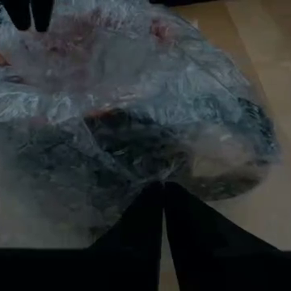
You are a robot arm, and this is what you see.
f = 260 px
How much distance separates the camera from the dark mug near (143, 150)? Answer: 95 millimeters or so.
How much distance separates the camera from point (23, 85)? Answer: 106 millimeters or so.
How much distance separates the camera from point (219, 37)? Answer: 301 millimeters or so.
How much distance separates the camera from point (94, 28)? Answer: 115 millimeters or so.
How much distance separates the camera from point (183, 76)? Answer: 103 millimeters or so.
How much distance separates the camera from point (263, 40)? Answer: 288 millimeters or so.
